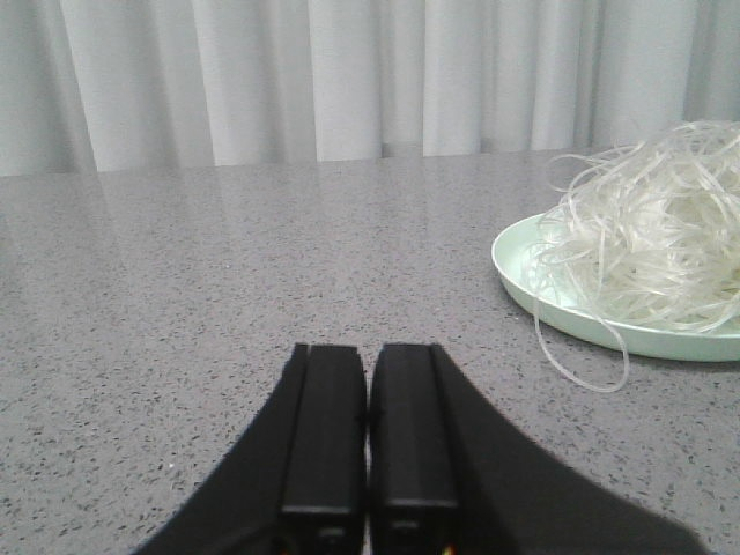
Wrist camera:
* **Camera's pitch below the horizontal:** 25 degrees
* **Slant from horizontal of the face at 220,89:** 86 degrees
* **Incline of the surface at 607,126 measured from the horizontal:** 90 degrees
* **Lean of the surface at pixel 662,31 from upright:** 0 degrees
